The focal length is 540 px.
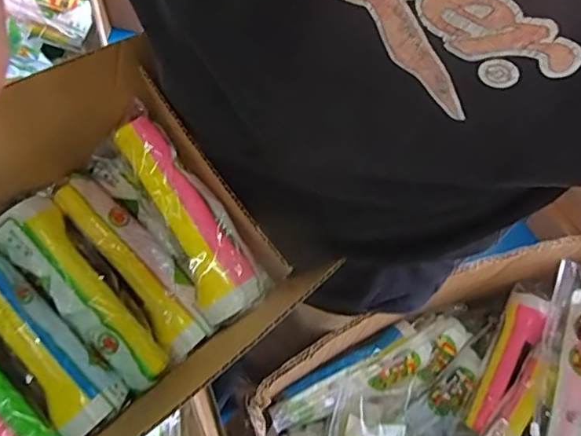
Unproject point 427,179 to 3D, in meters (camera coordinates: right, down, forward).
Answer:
(0.063, -0.018, 0.250)

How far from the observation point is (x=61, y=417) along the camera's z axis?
370mm

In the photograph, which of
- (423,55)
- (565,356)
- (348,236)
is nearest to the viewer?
(423,55)

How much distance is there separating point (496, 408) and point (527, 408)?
34 mm

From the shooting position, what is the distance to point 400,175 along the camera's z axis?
254 mm

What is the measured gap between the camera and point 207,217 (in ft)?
1.300

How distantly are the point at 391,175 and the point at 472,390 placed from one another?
446mm

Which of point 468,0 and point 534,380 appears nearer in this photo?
point 468,0

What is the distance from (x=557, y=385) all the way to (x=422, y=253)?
306 mm

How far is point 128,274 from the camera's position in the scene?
41.9 cm

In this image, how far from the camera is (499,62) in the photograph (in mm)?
176

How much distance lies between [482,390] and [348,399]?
153 mm

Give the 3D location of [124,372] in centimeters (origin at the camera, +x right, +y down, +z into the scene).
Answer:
(-11.9, 11.0, 39.1)

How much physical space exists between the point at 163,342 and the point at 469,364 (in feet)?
1.244

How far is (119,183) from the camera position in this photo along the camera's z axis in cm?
43.5

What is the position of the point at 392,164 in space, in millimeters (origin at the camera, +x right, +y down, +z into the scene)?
(48, -25, 252)

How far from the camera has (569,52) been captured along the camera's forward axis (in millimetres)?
164

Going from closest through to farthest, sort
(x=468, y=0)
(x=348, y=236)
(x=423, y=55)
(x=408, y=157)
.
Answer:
(x=468, y=0) → (x=423, y=55) → (x=408, y=157) → (x=348, y=236)

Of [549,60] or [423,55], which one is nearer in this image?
[549,60]

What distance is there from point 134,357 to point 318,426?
307mm

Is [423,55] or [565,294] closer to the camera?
[423,55]

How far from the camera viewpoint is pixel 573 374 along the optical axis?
540 mm

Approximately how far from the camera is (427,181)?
25.0 cm
